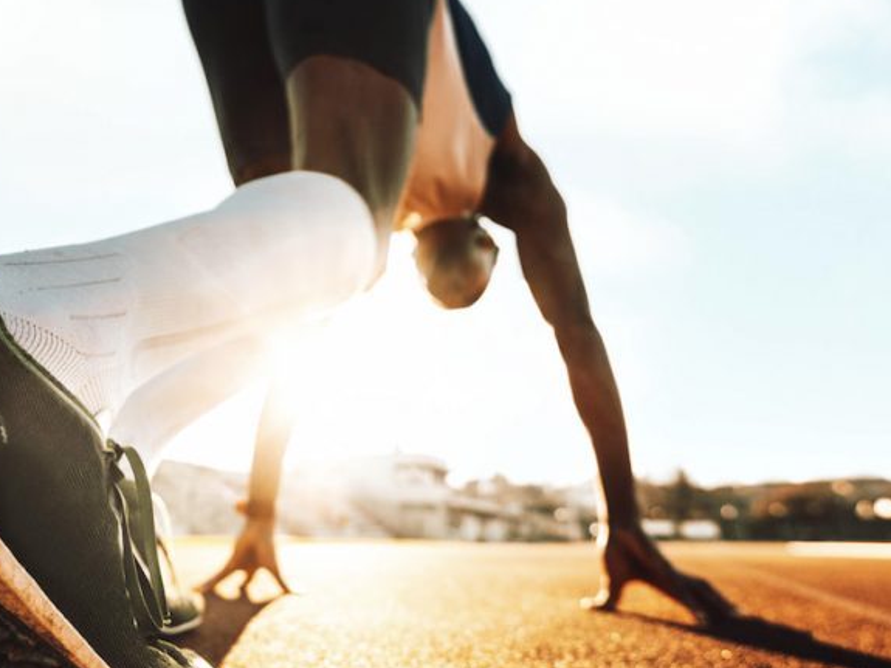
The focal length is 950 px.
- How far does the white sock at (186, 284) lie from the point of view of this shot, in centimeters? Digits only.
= 52.4
